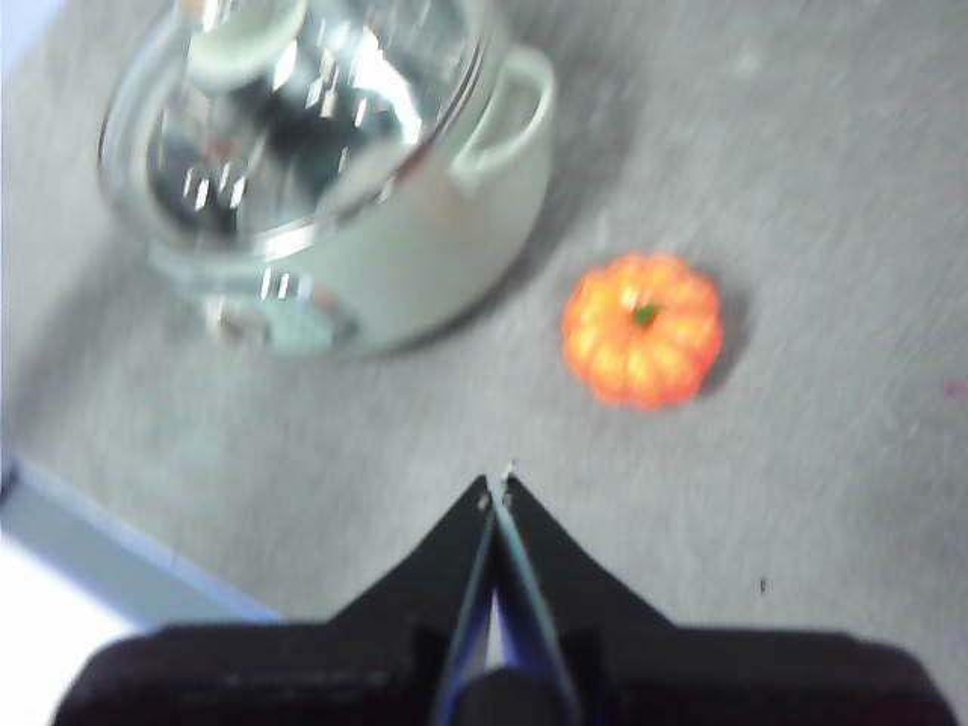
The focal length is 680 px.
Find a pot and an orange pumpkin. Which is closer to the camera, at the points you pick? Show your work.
Pot: at (327, 165), depth ≈ 49.8 cm
Orange pumpkin: at (640, 324), depth ≈ 34.2 cm
Depths: 34.2 < 49.8
Closer to the camera: orange pumpkin
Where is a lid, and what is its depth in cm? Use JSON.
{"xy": [266, 117], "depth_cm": 46.9}
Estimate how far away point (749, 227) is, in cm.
39.7
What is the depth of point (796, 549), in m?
0.326
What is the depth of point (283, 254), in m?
0.324
